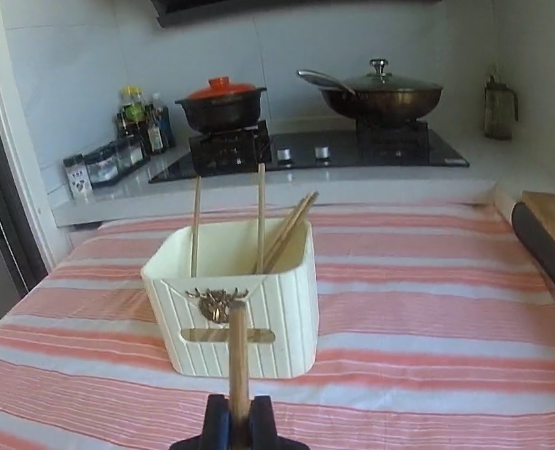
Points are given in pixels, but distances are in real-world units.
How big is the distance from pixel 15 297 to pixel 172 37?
0.99 meters

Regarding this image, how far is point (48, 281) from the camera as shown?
2.169 feet

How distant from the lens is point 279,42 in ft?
4.04

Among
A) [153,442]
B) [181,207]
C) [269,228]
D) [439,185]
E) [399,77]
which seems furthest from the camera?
[399,77]

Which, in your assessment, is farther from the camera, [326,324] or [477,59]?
[477,59]

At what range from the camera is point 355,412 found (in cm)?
34.0

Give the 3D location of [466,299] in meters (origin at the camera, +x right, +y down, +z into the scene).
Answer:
(0.246, 0.087, 0.476)

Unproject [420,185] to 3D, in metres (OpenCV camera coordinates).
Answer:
(0.282, -0.086, 0.760)

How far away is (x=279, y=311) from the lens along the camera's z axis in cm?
35.8

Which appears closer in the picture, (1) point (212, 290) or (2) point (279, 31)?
(1) point (212, 290)

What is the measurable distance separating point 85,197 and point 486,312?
92.8 cm

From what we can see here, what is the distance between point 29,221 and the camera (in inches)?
34.12

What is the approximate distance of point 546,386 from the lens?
325 mm

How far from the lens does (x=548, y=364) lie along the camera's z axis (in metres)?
0.35

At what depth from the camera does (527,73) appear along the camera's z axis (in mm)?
903

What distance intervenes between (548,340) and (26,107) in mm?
1121

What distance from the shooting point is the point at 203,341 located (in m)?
0.39

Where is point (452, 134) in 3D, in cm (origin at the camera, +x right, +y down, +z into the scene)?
(53.6, -29.4, 114.1)

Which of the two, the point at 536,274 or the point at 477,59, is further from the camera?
the point at 477,59

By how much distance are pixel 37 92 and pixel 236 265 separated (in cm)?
80.0

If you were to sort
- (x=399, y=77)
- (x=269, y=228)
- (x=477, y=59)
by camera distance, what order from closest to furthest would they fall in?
1. (x=269, y=228)
2. (x=399, y=77)
3. (x=477, y=59)

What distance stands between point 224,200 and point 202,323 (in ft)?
1.60

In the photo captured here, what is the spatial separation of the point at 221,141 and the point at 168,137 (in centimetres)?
35.7
